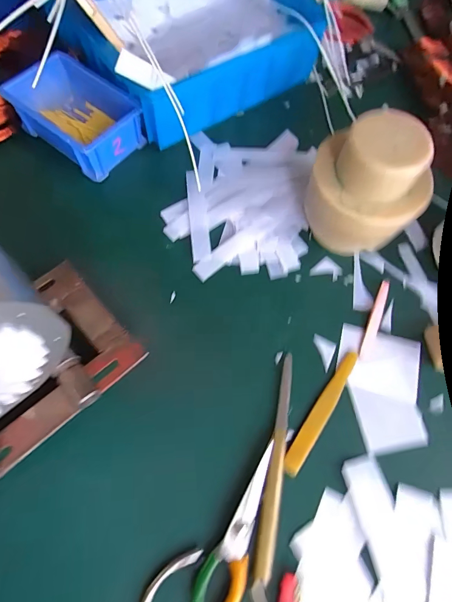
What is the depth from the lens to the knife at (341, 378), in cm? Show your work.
Edges: (388, 291), (286, 474)
True span across the line of sight ≈ 20.9 cm
Apparent span = √((388 - 286)² + (474 - 291)²) = 210 px
Focal length ≈ 350 px
Distance = focal length × true span / apparent span = 350 × 20.9 / 210 = 34.8 cm
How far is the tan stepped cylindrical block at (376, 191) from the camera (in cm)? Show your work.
Edges: (370, 110), (370, 251)
True span across the line of sight ≈ 14.2 cm
Apparent span = 251 - 110 = 141 px
Distance = focal length × true span / apparent span = 350 × 14.2 / 141 = 35.2 cm
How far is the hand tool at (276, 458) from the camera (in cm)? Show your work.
Edges: (290, 352), (260, 586)
True span across the line of sight ≈ 21.2 cm
Apparent span = √((290 - 260)² + (586 - 352)²) = 236 px
Distance = focal length × true span / apparent span = 350 × 21.2 / 236 = 31.4 cm
